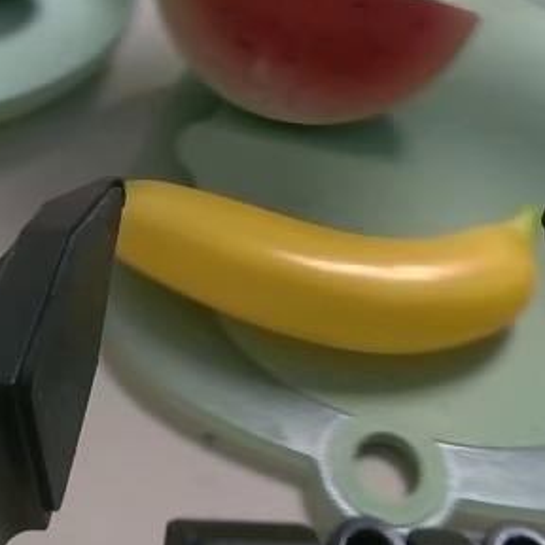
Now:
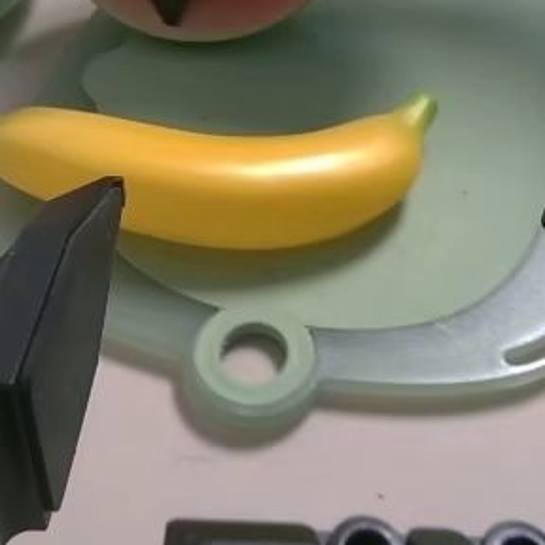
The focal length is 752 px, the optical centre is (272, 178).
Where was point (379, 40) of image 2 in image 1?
[465, 140]
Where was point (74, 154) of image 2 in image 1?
[211, 241]
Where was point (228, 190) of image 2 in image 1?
[370, 295]
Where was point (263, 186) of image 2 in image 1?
[405, 294]
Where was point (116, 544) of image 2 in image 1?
out of view
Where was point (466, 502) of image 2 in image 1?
out of view
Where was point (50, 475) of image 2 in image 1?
on the gripper
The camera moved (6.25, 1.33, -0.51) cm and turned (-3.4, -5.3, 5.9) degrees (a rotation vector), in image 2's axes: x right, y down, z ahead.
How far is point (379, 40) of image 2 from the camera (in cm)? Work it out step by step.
Match in image 1: (465, 140)
Lens distortion: small
Without the rotation = (465, 140) rotated by (3.4, 5.3, -5.9) degrees = (535, 69)
Shift in x = 535 - 379 = 156 px
Pixels from centre = 535 - 272 = 263 px
Depth = (focal length * move right - pixels from centre * move ahead) / shift = (752 * 6.25 - 263 * (-0.51)) / 156 = (4700 - (-134.13)) / 156 = 4834.13 / 156 = 31.0 cm
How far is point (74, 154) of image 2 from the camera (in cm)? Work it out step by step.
Match in image 1: (211, 241)
Lens distortion: small
Without the rotation = (211, 241) rotated by (3.4, 5.3, -5.9) degrees = (285, 198)
Shift in x = 285 - 74 = 211 px
Pixels from centre = 285 - 272 = 13 px
Depth = (focal length * move right - pixels from centre * move ahead) / shift = (752 * 6.25 - 13 * (-0.51)) / 211 = (4700 - (-6.63)) / 211 = 4706.63 / 211 = 22.3 cm
